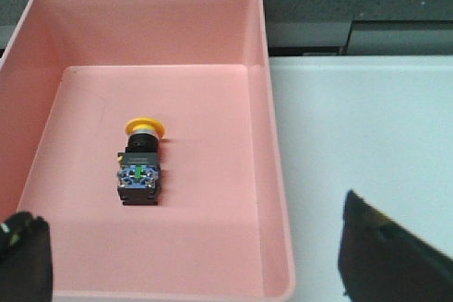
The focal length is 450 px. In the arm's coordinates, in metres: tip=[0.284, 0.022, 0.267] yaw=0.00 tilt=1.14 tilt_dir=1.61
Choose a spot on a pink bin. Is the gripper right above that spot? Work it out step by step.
Pink bin: pixel (196, 265)
Where the gripper would land: below the picture
Offset right in the picture ~ -0.015 m
Offset up in the picture ~ 0.116 m
Picture right, in the arm's axes = (cos(yaw), sin(yaw)) = (cos(0.00), sin(0.00)) = (1.000, 0.000)
Picture up, in the arm's axes = (-sin(yaw), cos(yaw)) = (0.000, 1.000)
Move = offset right * picture right + offset up * picture up = -0.015 * (1.000, 0.000) + 0.116 * (0.000, 1.000) = (-0.015, 0.116) m
Target = tip + move = (0.284, 0.022) + (-0.015, 0.116) = (0.269, 0.138) m
Distance to move = sqrt((-0.015)**2 + 0.116**2) = 0.117 m
Lined up (within 0.02 m)? 0.117 >= 0.02, so no
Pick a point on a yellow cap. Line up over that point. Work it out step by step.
Yellow cap: pixel (139, 123)
Where the gripper would land: below the picture
Offset right in the picture ~ -0.064 m
Offset up in the picture ~ 0.243 m
Picture right, in the arm's axes = (cos(yaw), sin(yaw)) = (cos(0.00), sin(0.00)) = (1.000, 0.000)
Picture up, in the arm's axes = (-sin(yaw), cos(yaw)) = (0.000, 1.000)
Move = offset right * picture right + offset up * picture up = -0.064 * (1.000, 0.000) + 0.243 * (0.000, 1.000) = (-0.064, 0.243) m
Target = tip + move = (0.284, 0.022) + (-0.064, 0.243) = (0.220, 0.265) m
Distance to move = sqrt((-0.064)**2 + 0.243**2) = 0.251 m
Lined up to begin with (within 0.02 m)? 0.251 >= 0.02, so no
